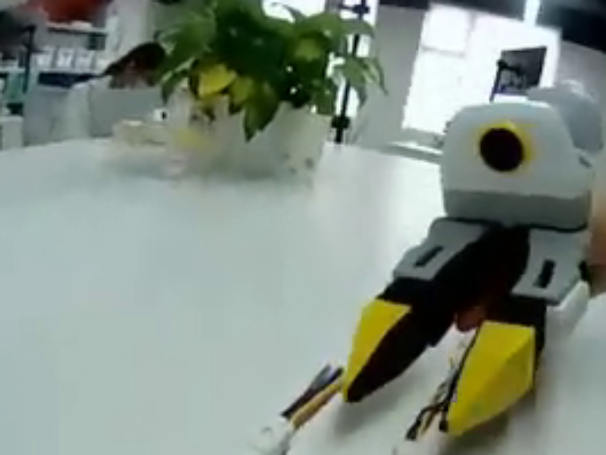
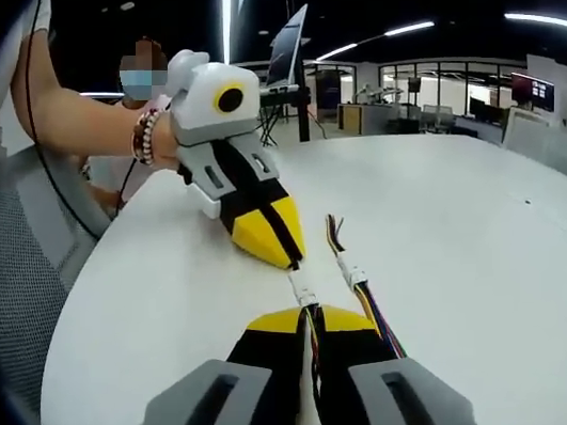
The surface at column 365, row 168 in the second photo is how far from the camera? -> 35 centimeters
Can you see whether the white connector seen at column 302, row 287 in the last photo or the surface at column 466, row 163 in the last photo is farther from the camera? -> The surface at column 466, row 163 in the last photo
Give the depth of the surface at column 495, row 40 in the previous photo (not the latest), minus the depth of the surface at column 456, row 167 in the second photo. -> 498 centimeters
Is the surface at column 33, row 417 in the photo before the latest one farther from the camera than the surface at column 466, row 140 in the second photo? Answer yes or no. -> No
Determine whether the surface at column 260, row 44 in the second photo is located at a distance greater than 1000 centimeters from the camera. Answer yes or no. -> No
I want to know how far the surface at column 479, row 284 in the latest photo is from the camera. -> 11 centimeters
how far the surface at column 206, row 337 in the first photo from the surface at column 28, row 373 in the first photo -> 9 centimeters
